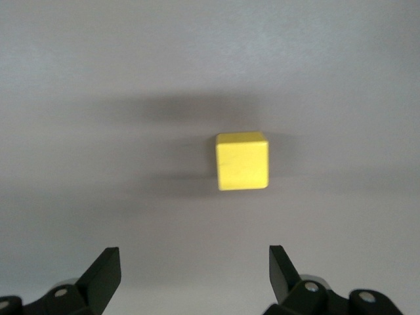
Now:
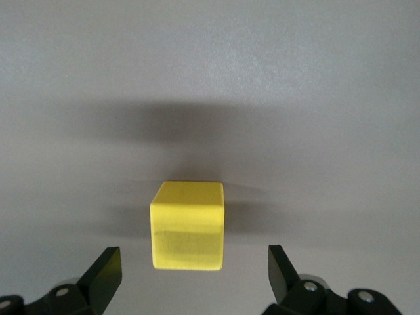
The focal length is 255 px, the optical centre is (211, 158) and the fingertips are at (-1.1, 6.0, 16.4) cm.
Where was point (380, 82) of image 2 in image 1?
[374, 46]
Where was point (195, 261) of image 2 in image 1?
[249, 182]
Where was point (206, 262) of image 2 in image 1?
[257, 182]
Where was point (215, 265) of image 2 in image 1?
[263, 184]
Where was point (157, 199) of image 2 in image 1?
[219, 141]
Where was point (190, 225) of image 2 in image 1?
[245, 155]
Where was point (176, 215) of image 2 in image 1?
[235, 150]
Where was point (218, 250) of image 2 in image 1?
[265, 172]
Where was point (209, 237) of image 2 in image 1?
[259, 163]
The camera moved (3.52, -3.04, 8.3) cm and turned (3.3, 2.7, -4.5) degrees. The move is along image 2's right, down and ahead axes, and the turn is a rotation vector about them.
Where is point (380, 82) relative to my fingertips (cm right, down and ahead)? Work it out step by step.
Match in image 1: (374, 46)
Lens distortion: small
With the camera's turn undone = (374, 46) rotated by (-3.3, -2.7, 4.5) degrees = (362, 78)
Parallax in x = 362 − 380 = -18 px
Pixels from centre = 362 − 211 = 151 px
Depth = (focal length × move right − pixels from centre × move ahead) / parallax = (255 × 3.52 − 151 × 8.3) / (-18) = (897.6 − 1253.3) / (-18) = -355.7 / (-18) = 19.8 cm
Right of the camera = (x − centre x) × depth / focal length = (380 − 211) × 19.8 / 255 = 13.1 cm
Down from the camera = (y − centre y) × depth / focal length = (82 − 158) × 19.8 / 255 = -5.9 cm
From the fingertips = (right, down, depth) − fingertips = (13.1, -5.9, 19.8) − (-1.1, 6.0, 16.4) = (14.2, -11.9, 3.4) cm
Between the fingers? no
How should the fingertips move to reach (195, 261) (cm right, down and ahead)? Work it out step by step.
Match in image 1: (249, 182)
Lens distortion: small
With the camera's turn undone = (249, 182) rotated by (-3.3, -2.7, 4.5) degrees = (234, 199)
Parallax in y = 199 − 261 = -62 px
Pixels from centre = 199 − 158 = 41 px
Depth = (focal length × move down − pixels from centre × move ahead) / parallax = (255 × (-3.04) − 41 × 8.3) / (-62) = (-775.2 − 340.3) / (-62) = -1115.5 / (-62) = 18.0 cm
Right of the camera = (x − centre x) × depth / focal length = (195 − 211) × 18.0 / 255 = -1.1 cm
Down from the camera = (y − centre y) × depth / focal length = (261 − 158) × 18.0 / 255 = 7.3 cm
From the fingertips = (right, down, depth) − fingertips = (-1.1, 7.3, 18.0) − (-1.1, 6.0, 16.4) = (0.0, 1.3, 1.6) cm
Between the fingers? no
